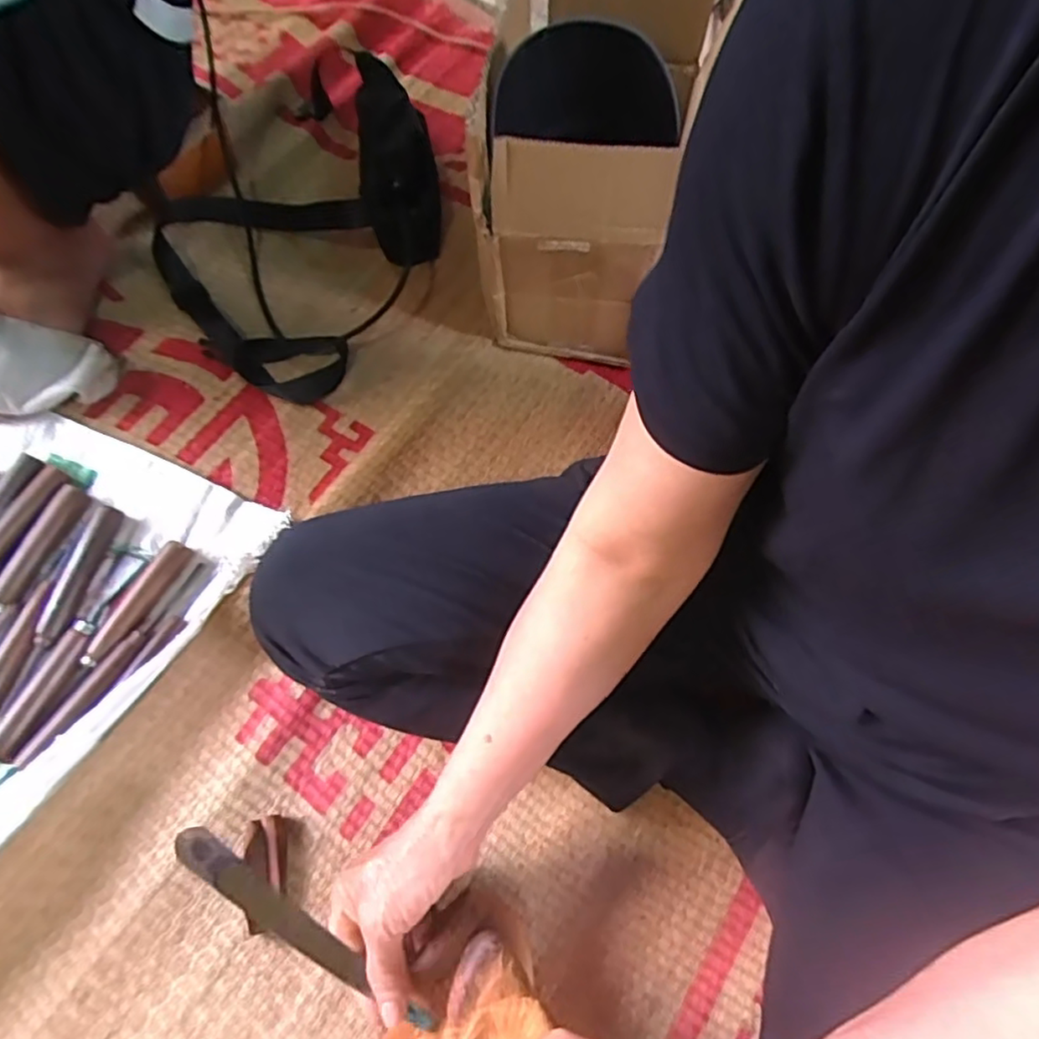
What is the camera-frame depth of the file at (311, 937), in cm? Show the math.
Edges: (176, 837), (431, 1028)
True span parallel to the image plane ≈ 19.8 cm
Span in the image = √((431 - 176)² + (1028 - 837)²) = 319 px
Focal length ≈ 640 px
Depth = focal length × true span / span in the image = 640 × 19.8 / 319 = 39.7 cm
